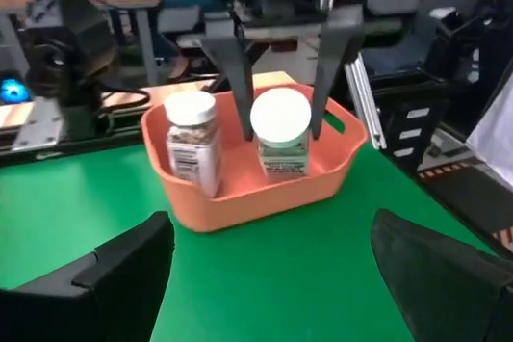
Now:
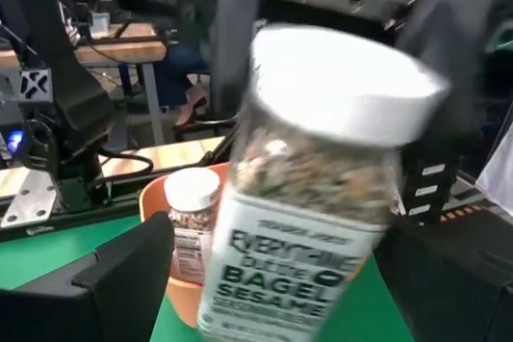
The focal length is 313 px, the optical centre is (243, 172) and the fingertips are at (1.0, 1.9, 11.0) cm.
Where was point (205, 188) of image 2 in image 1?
[202, 105]
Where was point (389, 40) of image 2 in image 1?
out of view
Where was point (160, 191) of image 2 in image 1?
[161, 112]
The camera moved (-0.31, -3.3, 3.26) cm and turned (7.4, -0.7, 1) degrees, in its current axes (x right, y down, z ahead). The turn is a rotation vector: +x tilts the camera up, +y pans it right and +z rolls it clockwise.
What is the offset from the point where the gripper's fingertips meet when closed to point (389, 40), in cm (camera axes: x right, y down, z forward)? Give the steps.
Match in image 1: out of view, so can't triangulate
Estimated depth ≈ 13.6 cm
Right of the camera = (x − centre x) × depth ÷ focal length = (389 − 243) × 13.6 ÷ 313 = 6.3 cm
Down from the camera = (y − centre y) × depth ÷ focal length = (40 − 172) × 13.6 ÷ 313 = -5.7 cm
From the fingertips = (right, down, depth) − fingertips = (6.3, -5.7, 13.6) − (1.0, 1.9, 11.0) = (5.3, -7.6, 2.6) cm
Between the fingers? no
